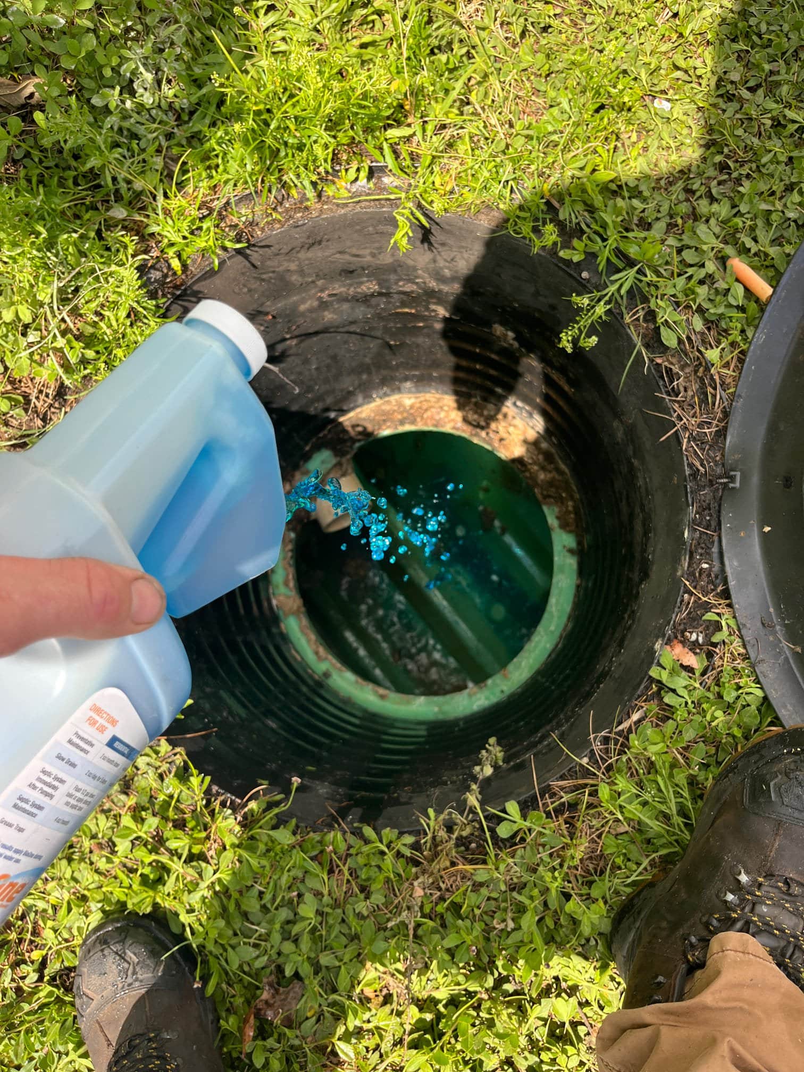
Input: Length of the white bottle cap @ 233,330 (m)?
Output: 0.040 m.
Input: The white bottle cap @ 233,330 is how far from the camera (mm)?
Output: 374 mm.
